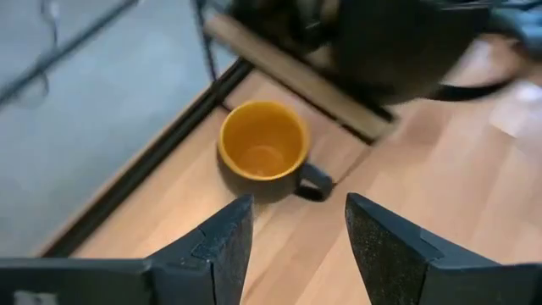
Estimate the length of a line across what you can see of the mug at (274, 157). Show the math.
Real span ≈ 10.4 cm
Opposite edges: (274, 101), (275, 200)
Apparent span = √((275 - 274)² + (200 - 101)²) = 99 px
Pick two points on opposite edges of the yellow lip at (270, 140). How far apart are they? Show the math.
Real span ≈ 8.7 cm
Opposite edges: (219, 136), (308, 144)
Apparent span = √((308 - 219)² + (144 - 136)²) = 89 px
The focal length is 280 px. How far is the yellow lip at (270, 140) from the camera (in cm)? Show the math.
Depth = focal length · real span / apparent span = 280 · 8.7 / 89 = 27.4 cm
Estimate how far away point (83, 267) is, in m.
0.04
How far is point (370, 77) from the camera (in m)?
0.19
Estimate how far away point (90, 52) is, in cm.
141.4
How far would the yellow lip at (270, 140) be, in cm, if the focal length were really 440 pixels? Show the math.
Depth = focal length · real span / apparent span = 440 · 8.7 / 89 = 43.0 cm
